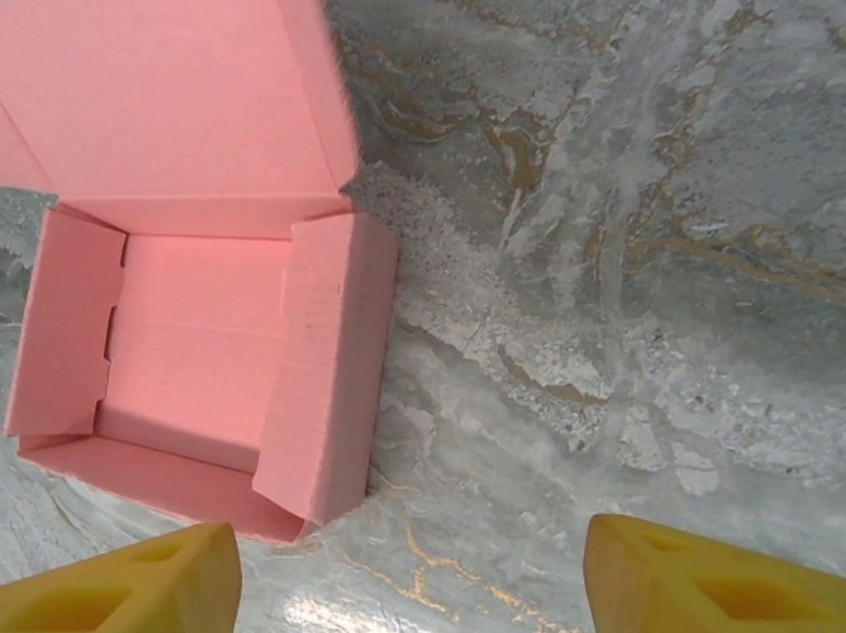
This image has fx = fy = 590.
How far is the paper box located at (193,342) in front of your fingers, counting only the direction they point? 16.4 centimeters
Gripper needs to go left or right to reach the paper box located at (193,342)? left
